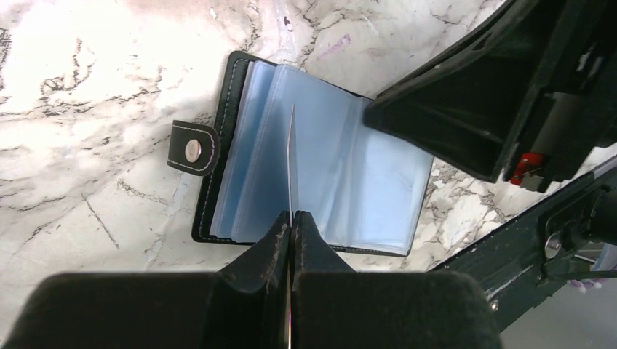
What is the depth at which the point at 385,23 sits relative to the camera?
0.199 metres

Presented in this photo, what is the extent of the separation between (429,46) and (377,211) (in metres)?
0.121

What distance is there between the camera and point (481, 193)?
27.7 centimetres

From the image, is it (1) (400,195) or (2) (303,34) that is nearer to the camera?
(2) (303,34)

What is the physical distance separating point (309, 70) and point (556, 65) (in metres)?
0.116

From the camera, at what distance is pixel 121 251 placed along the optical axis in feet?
0.520

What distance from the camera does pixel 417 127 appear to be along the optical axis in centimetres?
17.3

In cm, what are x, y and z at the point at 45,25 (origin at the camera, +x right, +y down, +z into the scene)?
(-10.9, -6.3, 12.8)

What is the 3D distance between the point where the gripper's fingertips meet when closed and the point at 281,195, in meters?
0.038

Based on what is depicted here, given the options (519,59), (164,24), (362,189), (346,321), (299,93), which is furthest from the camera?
(362,189)

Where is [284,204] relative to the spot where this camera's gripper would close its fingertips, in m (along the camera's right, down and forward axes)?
(-0.009, -0.003, 0.037)

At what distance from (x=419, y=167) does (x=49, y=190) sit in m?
0.217

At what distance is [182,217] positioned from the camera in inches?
6.63

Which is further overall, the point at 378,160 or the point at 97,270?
the point at 378,160

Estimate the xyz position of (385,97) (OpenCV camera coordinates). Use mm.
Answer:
(41, -45, 176)

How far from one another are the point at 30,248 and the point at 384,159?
19.5 centimetres

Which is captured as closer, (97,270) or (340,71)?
(97,270)

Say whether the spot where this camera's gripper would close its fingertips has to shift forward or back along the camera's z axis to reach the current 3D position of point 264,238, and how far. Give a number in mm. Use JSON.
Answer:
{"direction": "back", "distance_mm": 44}

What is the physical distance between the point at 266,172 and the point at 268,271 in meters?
0.104

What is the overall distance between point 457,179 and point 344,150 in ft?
0.392

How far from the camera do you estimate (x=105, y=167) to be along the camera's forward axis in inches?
5.82

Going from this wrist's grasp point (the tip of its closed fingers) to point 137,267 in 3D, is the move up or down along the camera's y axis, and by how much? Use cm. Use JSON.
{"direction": "down", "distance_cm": 2.8}

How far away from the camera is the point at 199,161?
142mm

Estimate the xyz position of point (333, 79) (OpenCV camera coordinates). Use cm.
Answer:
(1.3, -6.0, 19.1)

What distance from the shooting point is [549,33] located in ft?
0.361

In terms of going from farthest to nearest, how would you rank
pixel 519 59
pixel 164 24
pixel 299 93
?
pixel 299 93 → pixel 164 24 → pixel 519 59

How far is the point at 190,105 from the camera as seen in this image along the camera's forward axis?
6.24 inches
